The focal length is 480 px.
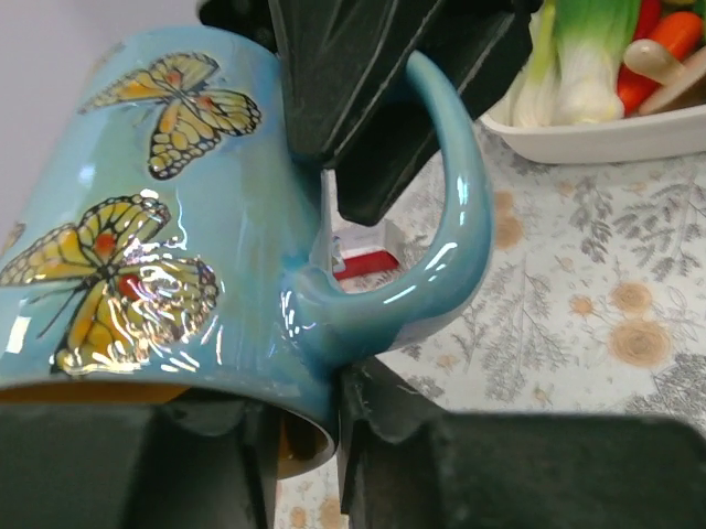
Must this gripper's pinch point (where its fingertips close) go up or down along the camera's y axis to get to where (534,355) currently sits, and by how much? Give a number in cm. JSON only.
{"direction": "down", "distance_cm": 6.1}

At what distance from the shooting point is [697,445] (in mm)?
34

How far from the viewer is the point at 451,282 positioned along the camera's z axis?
3.69 inches

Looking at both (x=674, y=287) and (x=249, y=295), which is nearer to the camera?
(x=249, y=295)

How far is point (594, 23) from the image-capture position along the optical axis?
1.663 feet

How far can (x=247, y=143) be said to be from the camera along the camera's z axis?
10.9cm

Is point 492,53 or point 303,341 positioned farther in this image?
point 492,53

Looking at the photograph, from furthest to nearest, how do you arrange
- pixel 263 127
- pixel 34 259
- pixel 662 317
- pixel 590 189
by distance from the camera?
pixel 590 189, pixel 662 317, pixel 263 127, pixel 34 259

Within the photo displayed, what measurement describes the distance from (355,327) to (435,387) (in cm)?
39.4

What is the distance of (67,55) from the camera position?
0.589m

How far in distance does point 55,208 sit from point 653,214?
49.0 centimetres

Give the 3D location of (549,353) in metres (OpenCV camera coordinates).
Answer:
(0.173, 0.079, 0.430)

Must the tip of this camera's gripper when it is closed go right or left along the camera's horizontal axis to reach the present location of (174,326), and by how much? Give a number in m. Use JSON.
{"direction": "left", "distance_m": 0.019}

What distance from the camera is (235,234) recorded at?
0.097 m

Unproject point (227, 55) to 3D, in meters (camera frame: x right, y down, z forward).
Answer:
(-0.033, -0.054, 0.121)

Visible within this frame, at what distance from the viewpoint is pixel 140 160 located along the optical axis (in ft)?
0.332

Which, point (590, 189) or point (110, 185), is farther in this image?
point (590, 189)

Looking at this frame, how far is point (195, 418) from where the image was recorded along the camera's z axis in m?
0.071

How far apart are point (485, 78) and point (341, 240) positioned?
16.99 inches

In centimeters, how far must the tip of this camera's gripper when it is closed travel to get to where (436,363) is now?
35.1

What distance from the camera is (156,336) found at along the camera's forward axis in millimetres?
84

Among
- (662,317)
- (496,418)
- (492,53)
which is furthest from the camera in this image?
(662,317)

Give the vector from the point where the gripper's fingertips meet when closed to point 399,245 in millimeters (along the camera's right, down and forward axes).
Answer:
(69, -43, 424)

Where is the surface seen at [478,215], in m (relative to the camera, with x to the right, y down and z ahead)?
(0.025, -0.010, 0.098)

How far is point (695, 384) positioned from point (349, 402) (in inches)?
15.19

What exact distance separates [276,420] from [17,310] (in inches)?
2.27

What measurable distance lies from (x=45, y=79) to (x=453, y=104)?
2.108 ft
